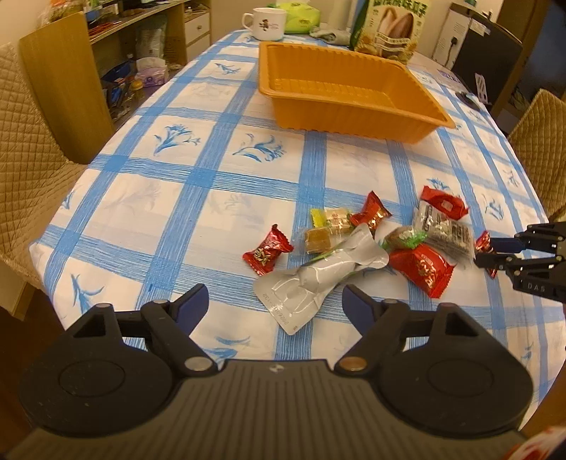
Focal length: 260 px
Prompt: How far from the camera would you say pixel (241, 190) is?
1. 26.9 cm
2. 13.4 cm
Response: 1.

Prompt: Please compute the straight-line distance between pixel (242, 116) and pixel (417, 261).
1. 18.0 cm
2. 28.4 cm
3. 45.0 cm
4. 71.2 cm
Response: 2.

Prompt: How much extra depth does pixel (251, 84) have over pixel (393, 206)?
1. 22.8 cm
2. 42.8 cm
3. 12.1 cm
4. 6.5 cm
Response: 3.

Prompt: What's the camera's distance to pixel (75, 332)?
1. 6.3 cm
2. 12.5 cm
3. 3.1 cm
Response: 1.

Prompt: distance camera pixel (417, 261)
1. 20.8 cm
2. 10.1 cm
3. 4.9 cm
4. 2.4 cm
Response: 1.

